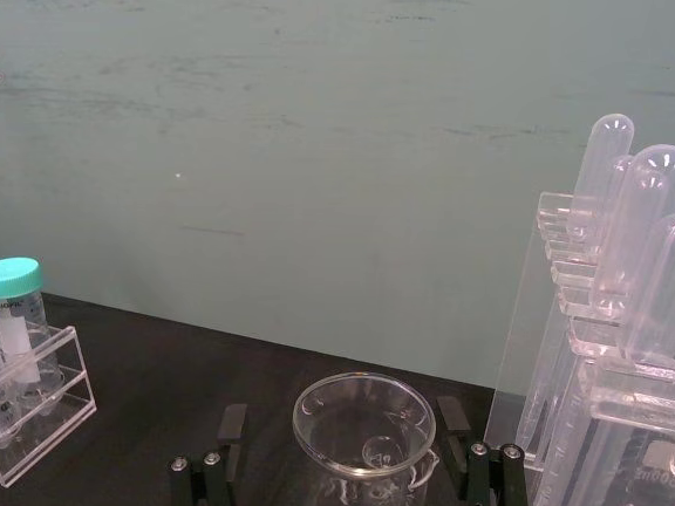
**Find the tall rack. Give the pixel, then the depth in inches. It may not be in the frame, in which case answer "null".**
(607, 360), 4.9 in

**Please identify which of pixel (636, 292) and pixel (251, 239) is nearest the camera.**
pixel (636, 292)

